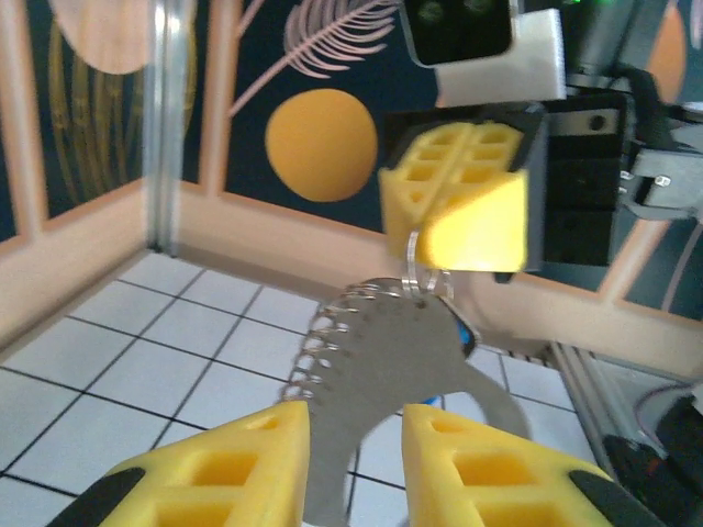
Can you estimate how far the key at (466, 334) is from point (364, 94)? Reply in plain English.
Straight line: 22.8 inches.
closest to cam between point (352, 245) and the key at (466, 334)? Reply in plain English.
Going with the key at (466, 334).
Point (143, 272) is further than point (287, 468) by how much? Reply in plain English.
23.7 inches, approximately.
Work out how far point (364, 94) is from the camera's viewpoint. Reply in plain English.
The depth is 25.4 inches.
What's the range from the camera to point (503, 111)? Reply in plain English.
Maybe 6.5 inches.
